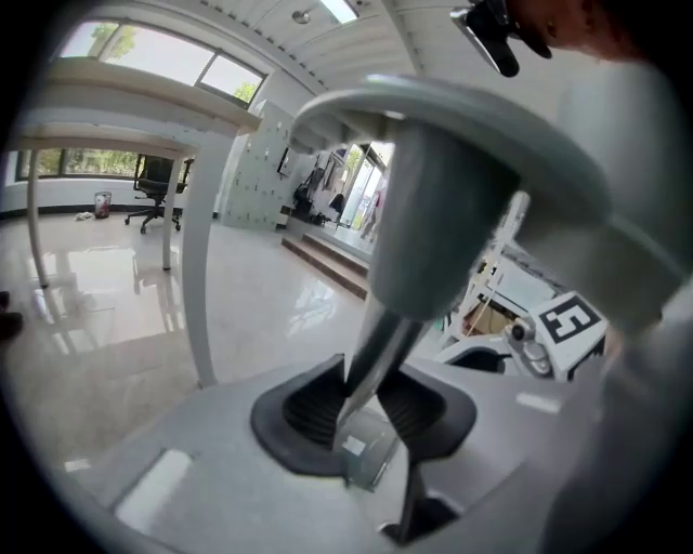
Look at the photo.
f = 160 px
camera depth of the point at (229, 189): 68.1 in.
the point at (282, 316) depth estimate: 35.2 in.
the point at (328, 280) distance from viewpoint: 63.9 in.
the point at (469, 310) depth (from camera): 43.7 in.
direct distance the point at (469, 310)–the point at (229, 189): 118.3 in.
